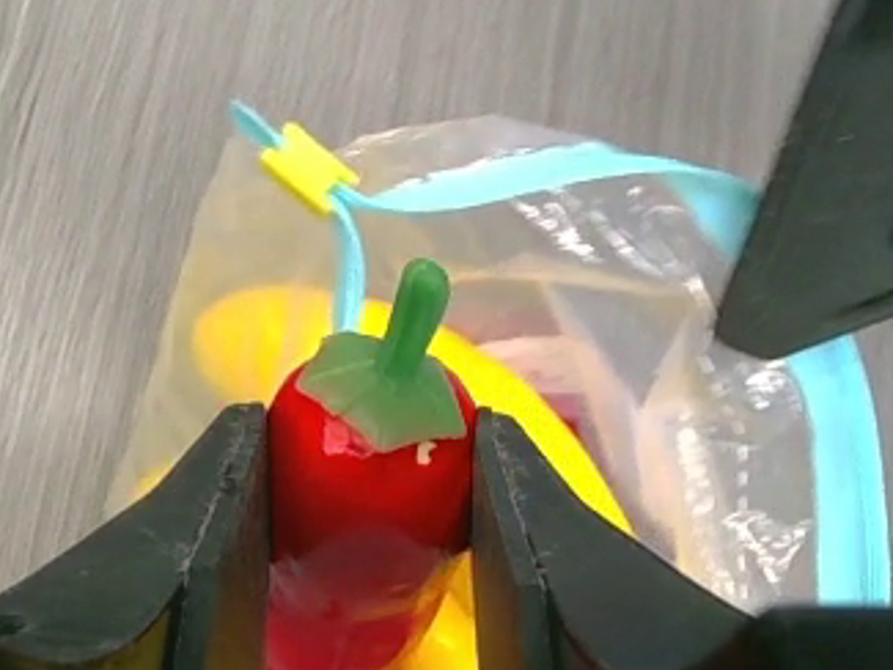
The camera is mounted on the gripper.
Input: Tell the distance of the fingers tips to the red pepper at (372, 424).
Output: Right now, the red pepper at (372, 424) is 15 millimeters from the gripper tips.
